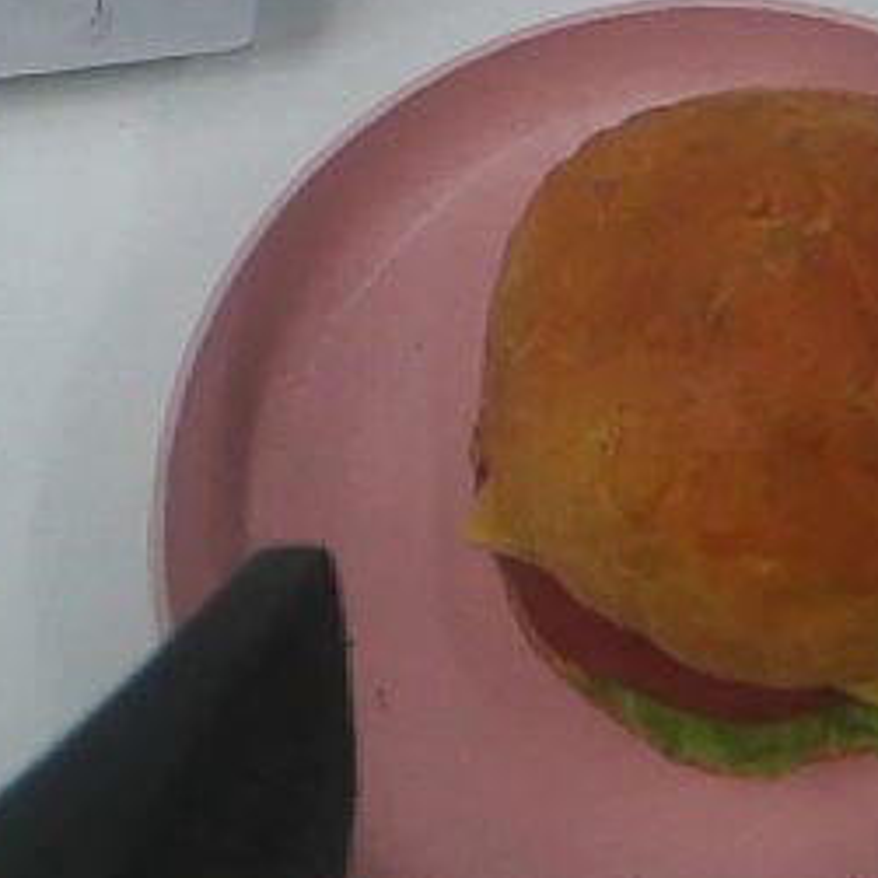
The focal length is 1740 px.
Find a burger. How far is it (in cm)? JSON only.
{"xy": [792, 477], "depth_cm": 26.0}
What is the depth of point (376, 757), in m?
0.329
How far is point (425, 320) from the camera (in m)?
0.379
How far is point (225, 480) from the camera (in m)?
0.352
